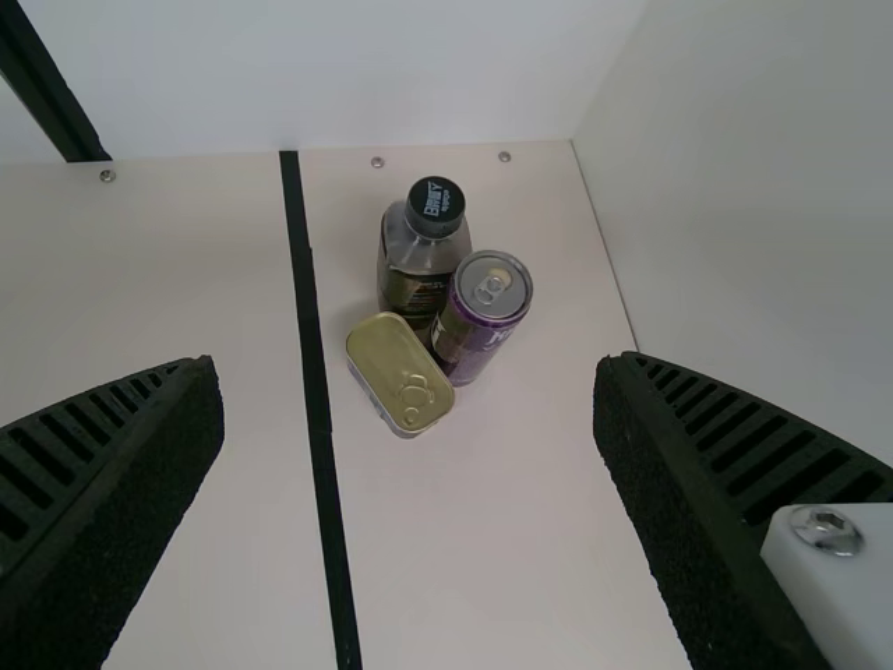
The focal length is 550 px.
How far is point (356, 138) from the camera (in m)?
0.561
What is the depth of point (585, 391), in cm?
51.7
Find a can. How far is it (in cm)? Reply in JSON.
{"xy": [491, 286], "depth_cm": 36.8}
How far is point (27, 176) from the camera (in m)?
0.500
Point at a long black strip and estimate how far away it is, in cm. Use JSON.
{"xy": [296, 217], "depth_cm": 53.2}
